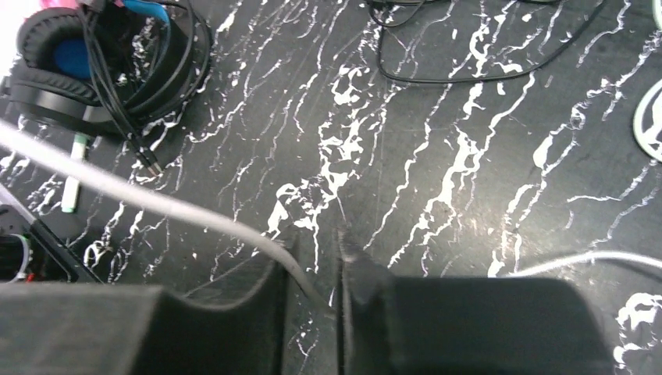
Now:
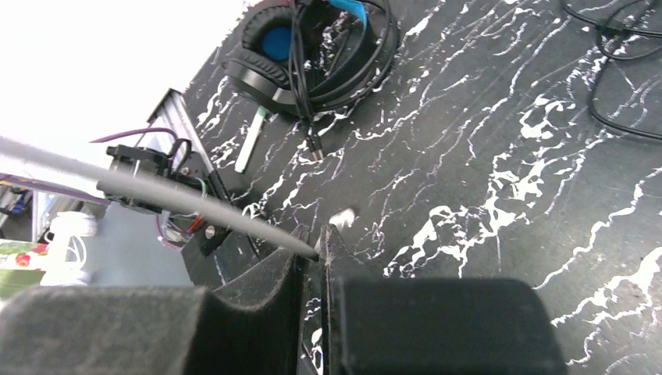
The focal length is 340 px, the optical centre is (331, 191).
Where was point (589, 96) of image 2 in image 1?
[377, 59]
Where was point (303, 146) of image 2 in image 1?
[138, 164]
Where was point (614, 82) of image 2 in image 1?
[391, 45]
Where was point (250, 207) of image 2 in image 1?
[93, 247]
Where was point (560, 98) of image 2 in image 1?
[357, 65]
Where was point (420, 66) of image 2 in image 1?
[236, 59]
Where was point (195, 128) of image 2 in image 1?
[0, 178]
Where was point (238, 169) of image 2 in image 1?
[66, 209]
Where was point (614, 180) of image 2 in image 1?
[410, 123]
